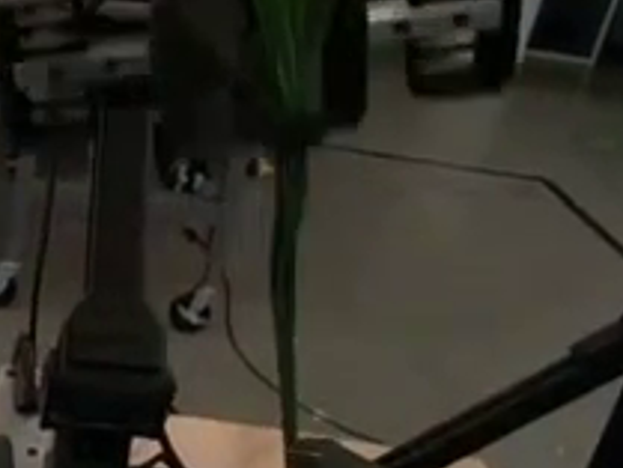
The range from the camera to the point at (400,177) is 15.7 ft.
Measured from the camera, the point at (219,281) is 10.3 ft away.
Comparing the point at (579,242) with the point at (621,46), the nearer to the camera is the point at (579,242).
